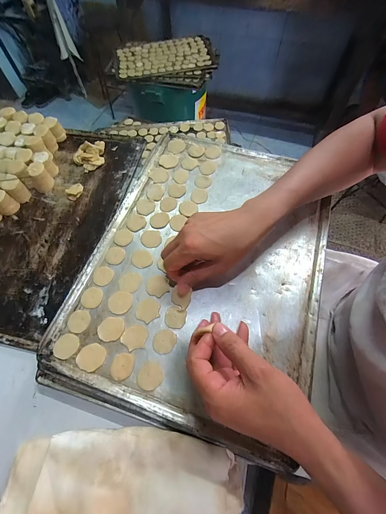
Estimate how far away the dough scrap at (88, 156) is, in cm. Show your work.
Edges: (72, 157), (104, 157)
Actual size ~ 6.7 cm
Size in the image = 104 - 72 = 32 px
Focal length ~ 240 px
Depth = focal length * actual size / size in the image = 240 * 6.7 / 32 = 50.2 cm
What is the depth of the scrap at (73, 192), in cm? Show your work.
Edges: (67, 196), (83, 186)
Actual size ~ 3.8 cm
Size in the image = sqrt((83 - 67)**2 + (196 - 186)**2) = 19 px
Depth = focal length * actual size / size in the image = 240 * 3.8 / 19 = 48.0 cm
